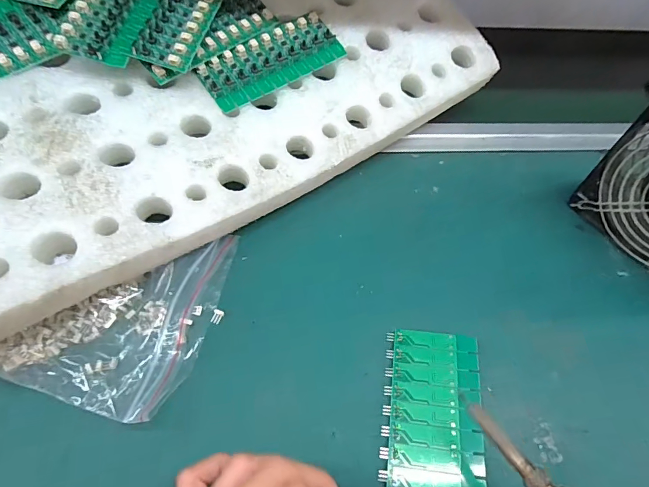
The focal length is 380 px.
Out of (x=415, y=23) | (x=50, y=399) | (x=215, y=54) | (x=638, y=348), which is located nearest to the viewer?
(x=50, y=399)

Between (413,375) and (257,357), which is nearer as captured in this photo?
(413,375)

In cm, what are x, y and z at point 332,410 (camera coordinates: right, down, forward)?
(0.7, 14.3, 32.0)

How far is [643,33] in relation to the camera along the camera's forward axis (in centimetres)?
54.3

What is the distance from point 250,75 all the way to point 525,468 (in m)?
0.372

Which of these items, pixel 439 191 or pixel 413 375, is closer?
pixel 413 375

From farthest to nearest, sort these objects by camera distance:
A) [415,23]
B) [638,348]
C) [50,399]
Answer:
[415,23] > [638,348] > [50,399]

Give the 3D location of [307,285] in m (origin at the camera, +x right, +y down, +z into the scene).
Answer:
(-0.015, 0.039, 0.350)

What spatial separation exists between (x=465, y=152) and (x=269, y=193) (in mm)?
232

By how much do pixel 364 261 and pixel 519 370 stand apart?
15.8 centimetres

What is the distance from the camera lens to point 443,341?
11.49 inches

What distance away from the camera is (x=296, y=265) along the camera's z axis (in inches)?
13.93

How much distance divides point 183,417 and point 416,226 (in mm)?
258

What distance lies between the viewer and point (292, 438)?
0.999ft

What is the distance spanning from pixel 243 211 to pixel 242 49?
168 millimetres

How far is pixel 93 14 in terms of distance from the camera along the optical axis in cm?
34.9

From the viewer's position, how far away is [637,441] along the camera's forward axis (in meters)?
0.267

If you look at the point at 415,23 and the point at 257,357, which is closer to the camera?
the point at 257,357

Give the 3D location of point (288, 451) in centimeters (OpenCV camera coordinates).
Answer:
(-2.8, 16.7, 30.0)

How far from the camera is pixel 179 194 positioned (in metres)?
0.316

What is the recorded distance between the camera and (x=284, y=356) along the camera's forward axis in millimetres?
326

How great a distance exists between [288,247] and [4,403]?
0.231 m

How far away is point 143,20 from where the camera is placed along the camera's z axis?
35.4 cm
